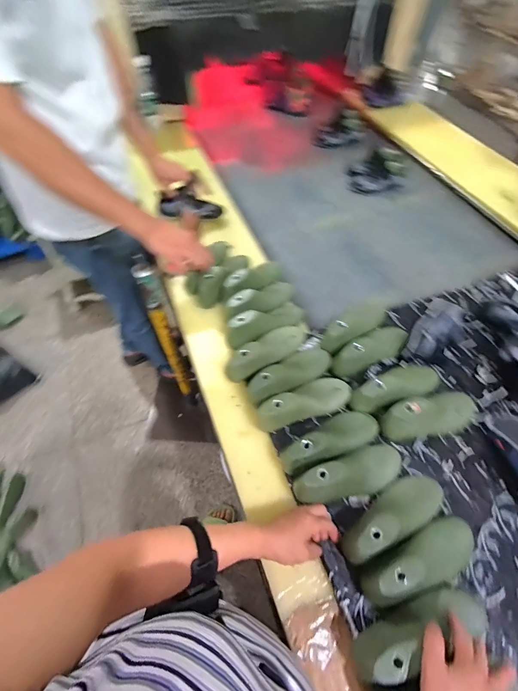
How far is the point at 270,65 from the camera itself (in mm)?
1461

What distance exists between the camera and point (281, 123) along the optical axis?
1.611m

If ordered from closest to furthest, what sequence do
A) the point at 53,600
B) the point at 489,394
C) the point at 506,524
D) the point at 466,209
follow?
the point at 53,600, the point at 506,524, the point at 489,394, the point at 466,209

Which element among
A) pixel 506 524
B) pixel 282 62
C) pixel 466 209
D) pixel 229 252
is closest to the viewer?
pixel 506 524

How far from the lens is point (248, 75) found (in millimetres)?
1436

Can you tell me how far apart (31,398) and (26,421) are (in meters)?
0.103

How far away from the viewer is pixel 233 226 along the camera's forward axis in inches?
38.26

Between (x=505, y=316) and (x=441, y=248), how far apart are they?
13.09 inches

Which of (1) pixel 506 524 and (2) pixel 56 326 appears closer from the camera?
(1) pixel 506 524

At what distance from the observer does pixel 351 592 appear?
1.582 ft

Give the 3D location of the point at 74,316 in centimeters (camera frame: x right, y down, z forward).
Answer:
(-88.9, -14.0, 161.0)

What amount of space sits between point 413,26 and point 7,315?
2.287 m

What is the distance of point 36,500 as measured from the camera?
1235 millimetres

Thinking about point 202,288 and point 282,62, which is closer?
point 202,288

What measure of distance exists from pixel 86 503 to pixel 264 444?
99.0cm

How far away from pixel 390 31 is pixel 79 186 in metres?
1.659

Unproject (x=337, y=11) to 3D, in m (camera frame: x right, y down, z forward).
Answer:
(0.321, -1.366, 1.367)

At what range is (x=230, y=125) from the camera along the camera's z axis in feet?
4.952

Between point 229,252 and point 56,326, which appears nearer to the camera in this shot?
point 229,252

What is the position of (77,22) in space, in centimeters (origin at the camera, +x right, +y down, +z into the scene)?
(-35.7, -63.5, 65.8)

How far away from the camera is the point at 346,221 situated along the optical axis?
3.437 feet

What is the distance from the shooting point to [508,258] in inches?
36.36

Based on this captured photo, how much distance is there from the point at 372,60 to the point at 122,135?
133.3 cm
